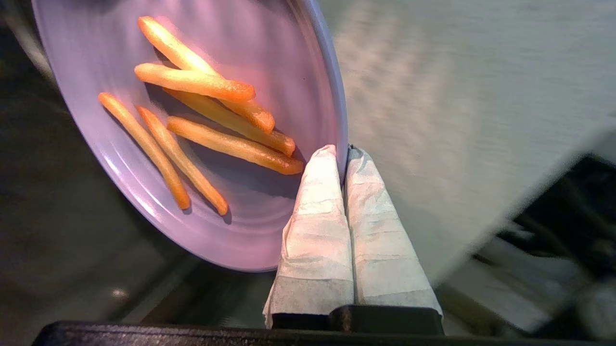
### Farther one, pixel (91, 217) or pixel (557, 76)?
pixel (91, 217)

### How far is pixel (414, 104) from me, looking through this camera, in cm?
about 25.4 cm

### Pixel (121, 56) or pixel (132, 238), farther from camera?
pixel (132, 238)

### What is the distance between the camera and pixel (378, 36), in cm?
about 24.3 cm

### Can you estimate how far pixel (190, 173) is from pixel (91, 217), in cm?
about 15.5 cm

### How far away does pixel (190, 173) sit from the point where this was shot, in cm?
about 19.7 cm

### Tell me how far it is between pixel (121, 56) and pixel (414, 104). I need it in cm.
about 21.0 cm

